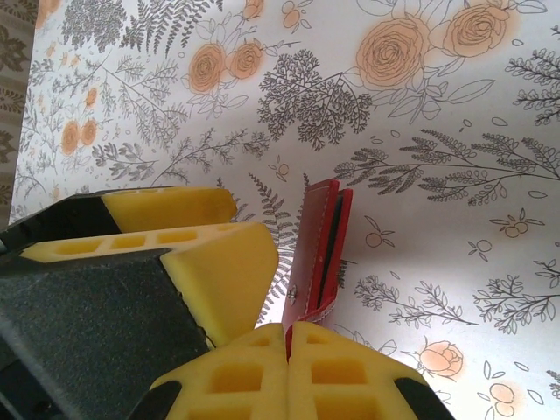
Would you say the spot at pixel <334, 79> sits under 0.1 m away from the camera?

Nope

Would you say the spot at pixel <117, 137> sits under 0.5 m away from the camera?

Yep

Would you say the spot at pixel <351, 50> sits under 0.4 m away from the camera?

Yep

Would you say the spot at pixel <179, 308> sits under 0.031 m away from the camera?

Nope

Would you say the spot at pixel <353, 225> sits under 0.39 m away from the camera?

Yep

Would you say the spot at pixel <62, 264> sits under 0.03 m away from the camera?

Nope

